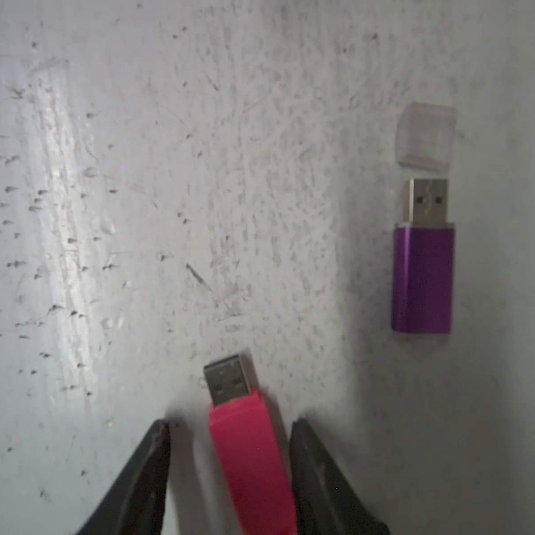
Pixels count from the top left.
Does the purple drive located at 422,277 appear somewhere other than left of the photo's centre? yes
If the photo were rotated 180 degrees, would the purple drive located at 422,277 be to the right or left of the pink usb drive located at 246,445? left
